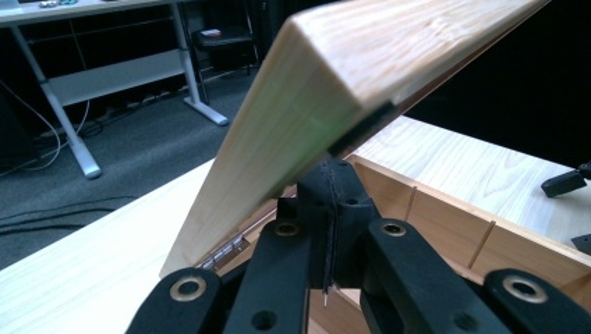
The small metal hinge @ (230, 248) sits 0.25 m from the camera.
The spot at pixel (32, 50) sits 1.49 m from the camera.
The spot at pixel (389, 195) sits 0.31 m from the camera.
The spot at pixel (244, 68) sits 2.80 m from the camera.
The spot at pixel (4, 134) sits 1.49 m from the camera.
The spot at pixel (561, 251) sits 0.23 m from the camera.
